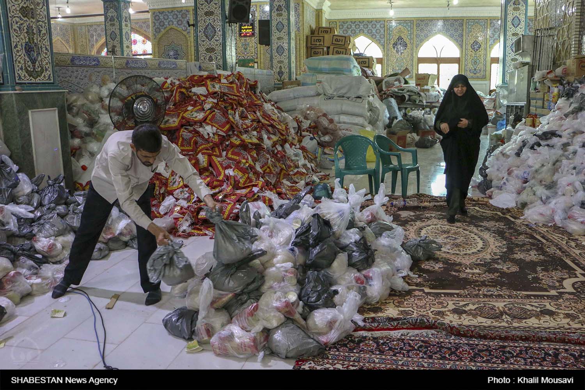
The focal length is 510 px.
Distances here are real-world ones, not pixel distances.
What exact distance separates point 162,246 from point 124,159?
1.78ft

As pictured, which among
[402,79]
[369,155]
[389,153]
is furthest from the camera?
[402,79]

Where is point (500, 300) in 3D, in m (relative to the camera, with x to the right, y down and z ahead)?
(1.34, 0.68, 3.28)

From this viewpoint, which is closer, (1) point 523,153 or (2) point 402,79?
(1) point 523,153

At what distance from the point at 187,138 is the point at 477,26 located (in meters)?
16.1

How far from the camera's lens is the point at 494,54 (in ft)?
61.9

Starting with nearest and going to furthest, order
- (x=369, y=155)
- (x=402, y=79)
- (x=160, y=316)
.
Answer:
(x=160, y=316), (x=369, y=155), (x=402, y=79)

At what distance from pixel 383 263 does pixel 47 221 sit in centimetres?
281

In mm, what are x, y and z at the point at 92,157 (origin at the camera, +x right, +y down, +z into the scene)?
(-2286, -430, 5852)

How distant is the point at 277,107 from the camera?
870 centimetres

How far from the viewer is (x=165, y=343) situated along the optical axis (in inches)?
111

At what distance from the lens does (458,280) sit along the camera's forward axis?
3637mm

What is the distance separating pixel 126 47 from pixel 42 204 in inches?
351

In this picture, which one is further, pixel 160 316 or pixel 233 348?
pixel 160 316

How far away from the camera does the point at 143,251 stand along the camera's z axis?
333 cm

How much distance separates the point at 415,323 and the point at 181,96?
4484 millimetres

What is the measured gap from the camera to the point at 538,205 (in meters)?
5.33

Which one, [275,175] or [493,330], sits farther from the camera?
[275,175]

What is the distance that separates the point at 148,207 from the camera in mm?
3396

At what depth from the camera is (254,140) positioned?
617 centimetres

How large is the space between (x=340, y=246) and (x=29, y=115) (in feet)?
11.1

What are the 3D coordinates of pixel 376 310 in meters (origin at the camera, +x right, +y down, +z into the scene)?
(0.52, 0.71, 3.16)

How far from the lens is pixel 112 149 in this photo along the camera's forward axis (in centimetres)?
293
